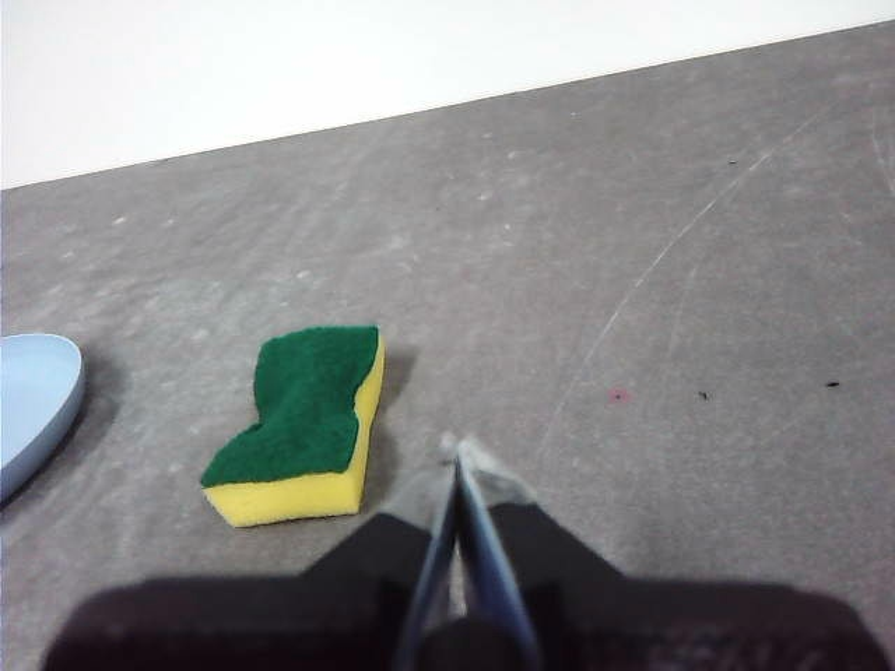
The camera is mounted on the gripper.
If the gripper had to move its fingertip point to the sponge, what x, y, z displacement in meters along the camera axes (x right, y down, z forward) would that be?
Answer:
[-0.067, 0.029, 0.129]
